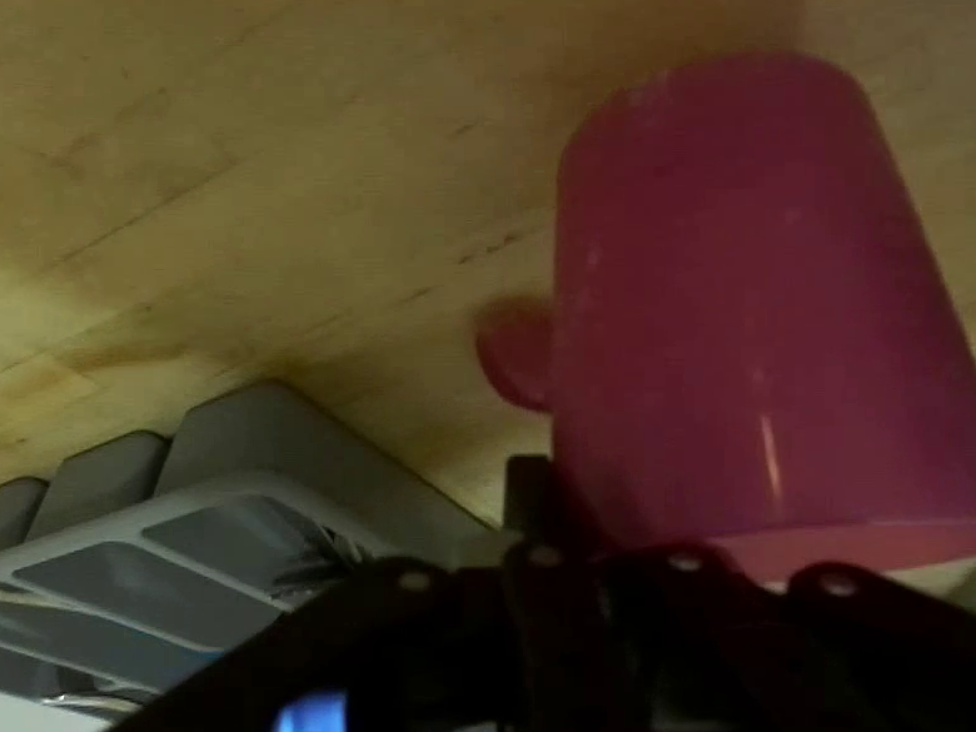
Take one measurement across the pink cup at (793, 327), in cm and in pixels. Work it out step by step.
Real span ≈ 6.7 cm
Edges: (553, 424), (936, 271)
Span in pixels = √((936 − 553)² + (424 − 271)²) = 412 px
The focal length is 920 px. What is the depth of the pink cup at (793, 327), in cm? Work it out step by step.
Depth = focal length × real span / span in pixels = 920 × 6.7 / 412 = 15.0 cm
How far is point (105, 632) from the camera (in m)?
0.401
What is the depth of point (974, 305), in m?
0.236
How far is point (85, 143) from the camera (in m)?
0.197
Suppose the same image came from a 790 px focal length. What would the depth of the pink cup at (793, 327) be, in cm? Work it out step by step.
Depth = focal length × real span / span in pixels = 790 × 6.7 / 412 = 12.8 cm
